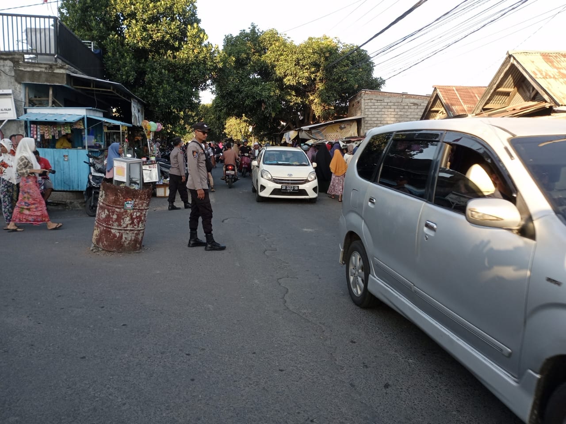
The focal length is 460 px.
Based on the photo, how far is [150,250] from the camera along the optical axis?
7.48 meters

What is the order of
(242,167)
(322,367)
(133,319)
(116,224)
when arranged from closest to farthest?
(322,367)
(133,319)
(116,224)
(242,167)

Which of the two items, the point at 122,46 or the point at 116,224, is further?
the point at 122,46

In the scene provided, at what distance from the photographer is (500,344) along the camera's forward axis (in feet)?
8.32

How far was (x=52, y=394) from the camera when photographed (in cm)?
310

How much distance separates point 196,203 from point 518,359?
218 inches

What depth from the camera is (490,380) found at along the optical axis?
2.58 m

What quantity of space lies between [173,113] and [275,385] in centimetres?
1964

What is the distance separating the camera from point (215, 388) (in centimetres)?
320

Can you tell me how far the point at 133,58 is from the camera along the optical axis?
19.0m

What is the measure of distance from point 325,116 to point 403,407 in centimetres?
2525

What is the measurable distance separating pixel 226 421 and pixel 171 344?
1245 mm

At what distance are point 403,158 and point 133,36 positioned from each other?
17.4m

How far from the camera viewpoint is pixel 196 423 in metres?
2.79

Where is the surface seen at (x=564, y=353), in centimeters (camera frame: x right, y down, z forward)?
(124, 62, 204)

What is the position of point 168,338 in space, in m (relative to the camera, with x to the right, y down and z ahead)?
(-1.00, 1.10, 4.03)

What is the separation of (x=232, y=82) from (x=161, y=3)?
6.99 metres

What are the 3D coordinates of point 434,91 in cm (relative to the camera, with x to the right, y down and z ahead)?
(618, -494, 1888)

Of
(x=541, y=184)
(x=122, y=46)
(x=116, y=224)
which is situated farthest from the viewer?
(x=122, y=46)

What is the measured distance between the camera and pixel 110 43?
18.5 metres

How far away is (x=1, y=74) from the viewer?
490 inches

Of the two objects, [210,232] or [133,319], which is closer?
[133,319]

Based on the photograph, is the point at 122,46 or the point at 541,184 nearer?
the point at 541,184
